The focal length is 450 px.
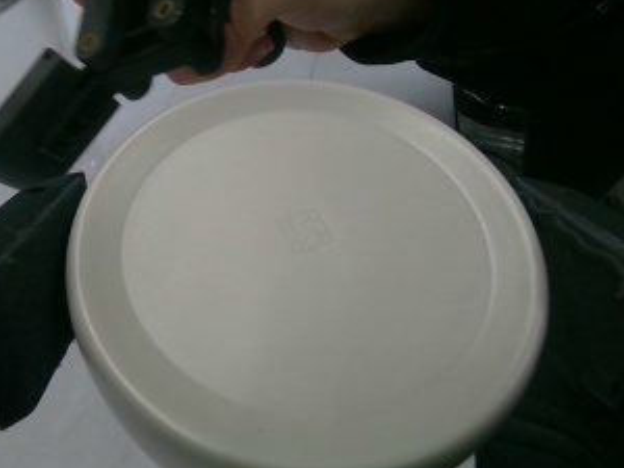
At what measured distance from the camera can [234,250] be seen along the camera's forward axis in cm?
7.6

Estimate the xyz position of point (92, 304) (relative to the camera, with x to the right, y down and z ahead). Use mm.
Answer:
(-35, 11, 68)

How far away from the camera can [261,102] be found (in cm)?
9.3

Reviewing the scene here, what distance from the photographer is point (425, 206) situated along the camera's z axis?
8.4 cm

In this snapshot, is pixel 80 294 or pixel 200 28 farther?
pixel 200 28

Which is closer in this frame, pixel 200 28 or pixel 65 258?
pixel 65 258

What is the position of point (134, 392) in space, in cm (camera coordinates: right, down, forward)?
(-2.5, 2.2, 6.1)

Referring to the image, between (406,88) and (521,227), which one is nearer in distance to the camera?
(521,227)

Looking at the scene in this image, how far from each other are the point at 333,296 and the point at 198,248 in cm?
2.4

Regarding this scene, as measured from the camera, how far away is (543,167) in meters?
0.354

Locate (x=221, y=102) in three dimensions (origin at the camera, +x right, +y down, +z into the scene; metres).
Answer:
(-0.019, -0.027, 0.092)

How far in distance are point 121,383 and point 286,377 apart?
2.4 centimetres

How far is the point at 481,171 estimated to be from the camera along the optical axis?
89mm

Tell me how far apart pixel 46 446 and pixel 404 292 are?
0.175 meters

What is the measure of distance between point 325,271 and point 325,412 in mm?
23

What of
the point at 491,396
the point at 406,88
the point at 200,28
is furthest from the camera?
the point at 406,88

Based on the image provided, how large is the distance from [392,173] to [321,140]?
15 millimetres

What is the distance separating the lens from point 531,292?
7.7cm

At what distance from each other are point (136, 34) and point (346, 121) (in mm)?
96

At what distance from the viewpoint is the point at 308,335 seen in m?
0.070

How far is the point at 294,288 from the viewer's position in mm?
74

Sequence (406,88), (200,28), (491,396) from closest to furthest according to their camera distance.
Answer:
(491,396), (200,28), (406,88)

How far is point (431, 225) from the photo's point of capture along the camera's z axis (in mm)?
82
